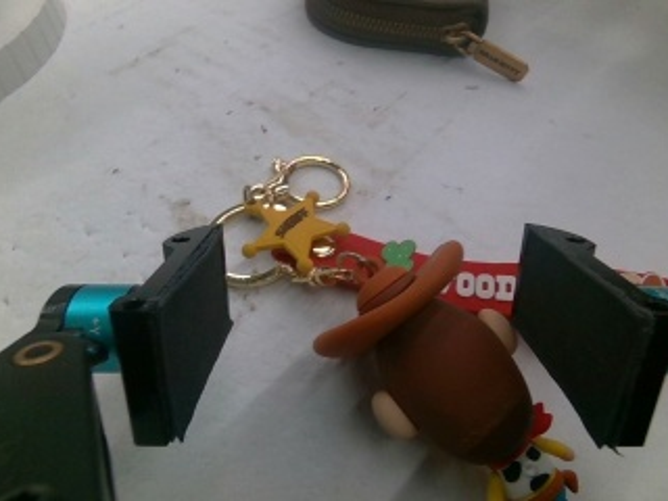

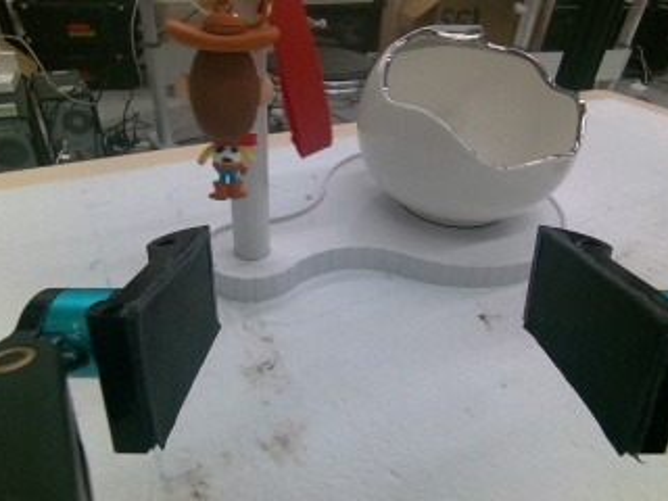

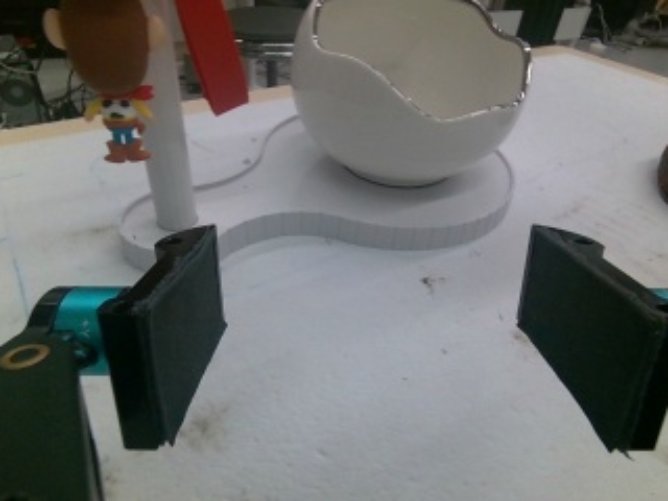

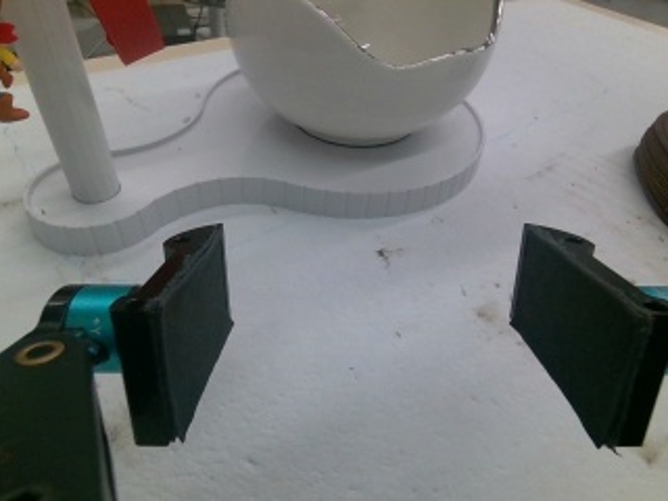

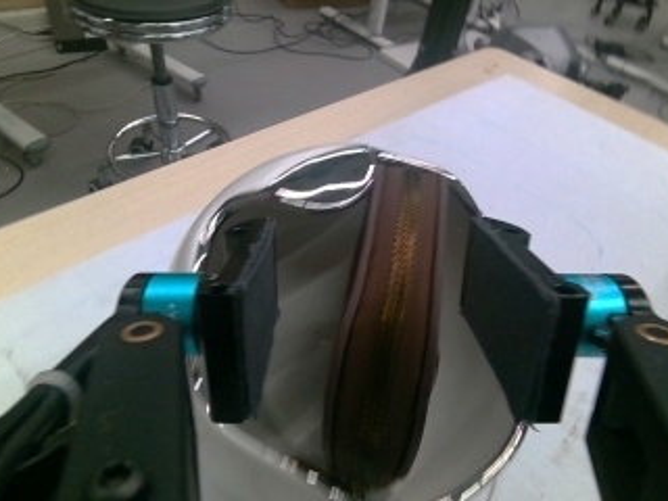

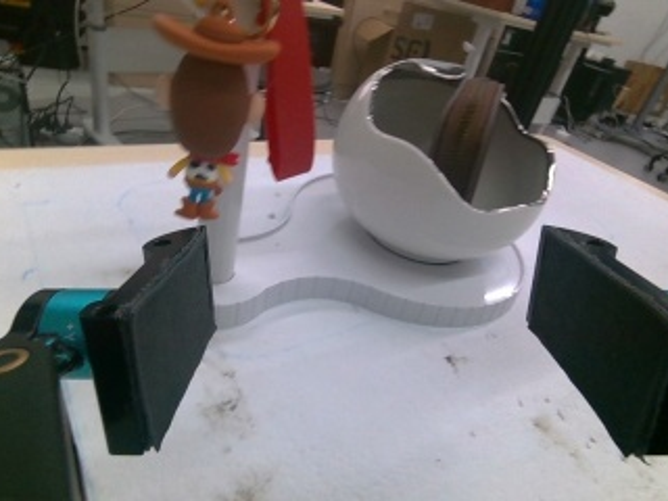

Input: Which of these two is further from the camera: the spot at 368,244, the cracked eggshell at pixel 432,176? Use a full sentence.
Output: Comparing the spot at 368,244 with the cracked eggshell at pixel 432,176, the object at greater depth is the spot at 368,244.
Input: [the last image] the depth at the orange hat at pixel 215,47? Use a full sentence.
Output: The distance between the lens and the orange hat at pixel 215,47 is 13.9 cm.
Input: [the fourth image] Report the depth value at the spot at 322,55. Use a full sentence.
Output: The estimated depth of the spot at 322,55 from the camera is 18.5 cm.
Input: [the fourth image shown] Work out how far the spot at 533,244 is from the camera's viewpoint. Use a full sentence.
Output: The camera sees the spot at 533,244 at a depth of 10.2 cm.
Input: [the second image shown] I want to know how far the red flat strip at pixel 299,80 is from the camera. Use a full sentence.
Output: The picture puts the red flat strip at pixel 299,80 at a depth of 19.5 cm.
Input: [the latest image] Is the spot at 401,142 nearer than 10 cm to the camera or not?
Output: No
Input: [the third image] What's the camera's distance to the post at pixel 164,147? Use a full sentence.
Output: The distance between the lens and the post at pixel 164,147 is 20.1 cm.
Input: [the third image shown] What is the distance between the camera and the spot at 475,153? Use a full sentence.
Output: The spot at 475,153 appears at a camera distance of 24.2 cm.
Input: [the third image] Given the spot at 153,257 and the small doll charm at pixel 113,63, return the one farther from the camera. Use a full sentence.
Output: Between the small doll charm at pixel 113,63 and the spot at 153,257, the one that lies farther from the camera is the spot at 153,257.
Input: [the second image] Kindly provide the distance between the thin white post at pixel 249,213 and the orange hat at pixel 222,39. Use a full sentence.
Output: The vector from the thin white post at pixel 249,213 to the orange hat at pixel 222,39 has a length of 9.4 cm.
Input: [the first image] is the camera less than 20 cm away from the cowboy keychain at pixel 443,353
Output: Yes
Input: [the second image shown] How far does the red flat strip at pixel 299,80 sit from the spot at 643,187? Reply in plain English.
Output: Straight-line distance, the spot at 643,187 to the red flat strip at pixel 299,80: 36.6 cm.
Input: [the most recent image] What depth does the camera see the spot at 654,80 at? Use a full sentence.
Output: The spot at 654,80 appears at a camera distance of 392.5 cm.
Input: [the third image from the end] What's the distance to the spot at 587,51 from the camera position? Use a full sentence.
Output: Measured from the camera, the spot at 587,51 is 45.8 cm away.
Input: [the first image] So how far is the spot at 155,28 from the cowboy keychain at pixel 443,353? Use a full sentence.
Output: The cowboy keychain at pixel 443,353 lies at a distance from the spot at 155,28 of about 19.9 cm.
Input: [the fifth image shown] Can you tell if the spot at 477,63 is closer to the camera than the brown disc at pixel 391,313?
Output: No
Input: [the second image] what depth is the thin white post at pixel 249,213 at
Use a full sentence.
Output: The distance between the camera and the thin white post at pixel 249,213 comes out to 23.3 cm.
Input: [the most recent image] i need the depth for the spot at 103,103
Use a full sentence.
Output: Measured from the camera, the spot at 103,103 is 156.7 cm away.
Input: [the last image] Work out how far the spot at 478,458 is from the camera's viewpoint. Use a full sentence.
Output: The distance from the camera to the spot at 478,458 is 19.1 cm.
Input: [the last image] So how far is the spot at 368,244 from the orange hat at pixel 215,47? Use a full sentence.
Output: The orange hat at pixel 215,47 lies at a distance from the spot at 368,244 of about 17.2 cm.
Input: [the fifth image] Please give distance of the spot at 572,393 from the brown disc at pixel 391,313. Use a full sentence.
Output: The spot at 572,393 and the brown disc at pixel 391,313 sit about 18.8 cm from each other.
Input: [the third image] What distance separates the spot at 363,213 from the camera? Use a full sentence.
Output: The spot at 363,213 appears at a camera distance of 24.9 cm.
